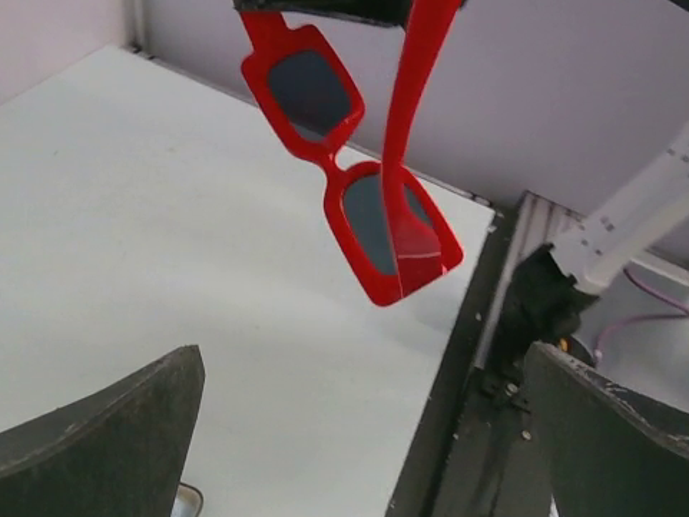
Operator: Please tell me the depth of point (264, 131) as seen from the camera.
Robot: approx. 89.7cm
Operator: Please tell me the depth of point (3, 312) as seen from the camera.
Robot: approx. 59.5cm
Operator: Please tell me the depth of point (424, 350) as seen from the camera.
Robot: approx. 67.3cm
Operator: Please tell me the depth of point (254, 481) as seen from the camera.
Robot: approx. 52.8cm
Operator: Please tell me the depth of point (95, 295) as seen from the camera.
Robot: approx. 63.2cm
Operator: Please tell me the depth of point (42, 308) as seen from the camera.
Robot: approx. 60.8cm
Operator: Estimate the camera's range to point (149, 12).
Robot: approx. 98.4cm
